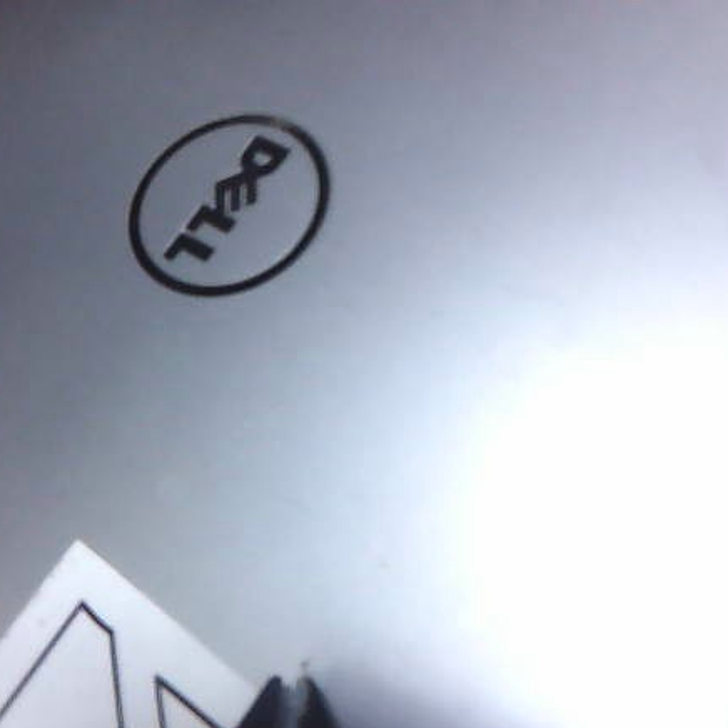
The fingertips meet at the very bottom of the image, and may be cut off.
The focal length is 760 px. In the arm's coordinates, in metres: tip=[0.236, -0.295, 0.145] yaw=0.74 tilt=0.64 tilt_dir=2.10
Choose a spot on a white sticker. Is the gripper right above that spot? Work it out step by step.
White sticker: at (52, 700)
Where the gripper would land: (281, 667)
Gap right in the image ≈ -0.036 m
Gap up in the image ≈ -0.008 m
Image right, in the arm's axes = (cos(yaw), sin(yaw)) = (cos(0.74), sin(0.74)) = (0.738, 0.674)
Image up, in the arm's axes = (-sin(yaw), cos(yaw)) = (-0.674, 0.738)
Move = gap right · image right + gap up · image up = -0.036 · (0.738, 0.674) + (-0.008) · (-0.674, 0.738) = (-0.021, -0.030) m
Target = tip + move = (0.236, -0.295) + (-0.021, -0.030) = (0.215, -0.325) m
Distance to move = √((-0.021)² + (-0.030)²) = 0.037 m
Lined up (within 0.02 m)? 0.037 ≥ 0.02, so no
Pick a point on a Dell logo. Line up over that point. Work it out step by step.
Dell logo: at (229, 204)
Where the gripper would land: (281, 667)
Gap right in the image ≈ -0.012 m
Gap up in the image ≈ 0.083 m
Image right, in the arm's axes = (cos(yaw), sin(yaw)) = (cos(0.74), sin(0.74)) = (0.738, 0.674)
Image up, in the arm's axes = (-sin(yaw), cos(yaw)) = (-0.674, 0.738)
Move = gap right · image right + gap up · image up = -0.012 · (0.738, 0.674) + 0.083 · (-0.674, 0.738) = (-0.065, 0.053) m
Target = tip + move = (0.236, -0.295) + (-0.065, 0.053) = (0.171, -0.242) m
Distance to move = √((-0.065)² + 0.053²) = 0.084 m
Lined up already (within 0.02 m)? 0.084 ≥ 0.02, so no
